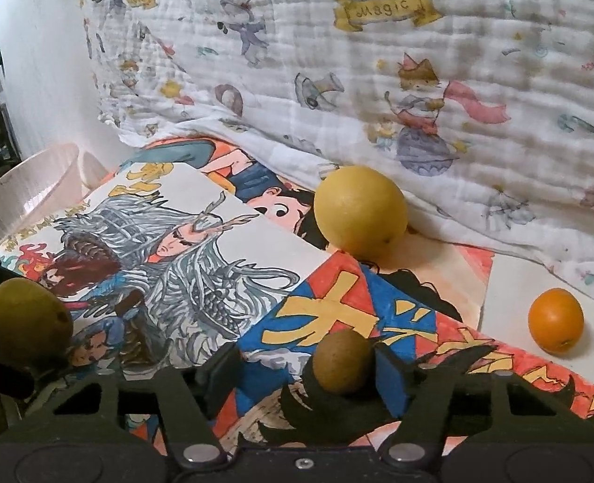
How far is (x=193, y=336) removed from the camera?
184 mm

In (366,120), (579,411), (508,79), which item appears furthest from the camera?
(366,120)

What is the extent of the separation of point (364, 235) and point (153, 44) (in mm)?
376

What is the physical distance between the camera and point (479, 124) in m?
0.183

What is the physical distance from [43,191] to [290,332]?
112.5 cm

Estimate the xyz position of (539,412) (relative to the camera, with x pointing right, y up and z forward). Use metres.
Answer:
(0.058, -0.040, 0.061)

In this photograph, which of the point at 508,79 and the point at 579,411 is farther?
the point at 508,79

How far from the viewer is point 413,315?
181mm

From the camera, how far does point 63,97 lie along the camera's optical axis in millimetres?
748

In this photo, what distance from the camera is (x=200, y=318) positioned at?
0.194 m

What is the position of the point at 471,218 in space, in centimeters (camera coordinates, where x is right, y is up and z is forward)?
(11.7, 1.7, 21.6)

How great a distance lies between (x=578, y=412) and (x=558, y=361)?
33 mm

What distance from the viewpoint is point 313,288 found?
7.73 inches

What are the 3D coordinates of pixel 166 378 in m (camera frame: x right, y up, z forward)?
(-0.036, -0.037, 0.087)

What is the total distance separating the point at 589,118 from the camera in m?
0.133

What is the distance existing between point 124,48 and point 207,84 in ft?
0.651

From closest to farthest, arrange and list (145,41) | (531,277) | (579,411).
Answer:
(579,411)
(531,277)
(145,41)

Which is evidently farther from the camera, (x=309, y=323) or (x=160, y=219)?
(x=160, y=219)

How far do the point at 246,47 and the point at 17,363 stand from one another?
0.948 ft

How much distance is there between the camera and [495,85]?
0.163 meters

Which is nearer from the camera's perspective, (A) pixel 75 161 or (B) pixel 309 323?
(B) pixel 309 323

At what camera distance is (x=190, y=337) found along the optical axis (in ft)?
0.601

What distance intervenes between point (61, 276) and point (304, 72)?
242 mm
